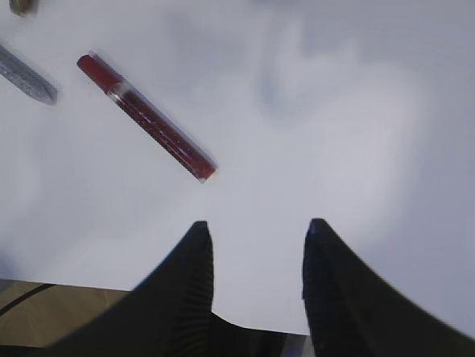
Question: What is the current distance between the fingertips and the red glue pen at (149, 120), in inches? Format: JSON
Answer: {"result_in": 7.7}

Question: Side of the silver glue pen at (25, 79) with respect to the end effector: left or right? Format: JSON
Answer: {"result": "left"}

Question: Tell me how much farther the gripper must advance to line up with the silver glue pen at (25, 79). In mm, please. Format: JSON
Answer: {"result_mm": 220}

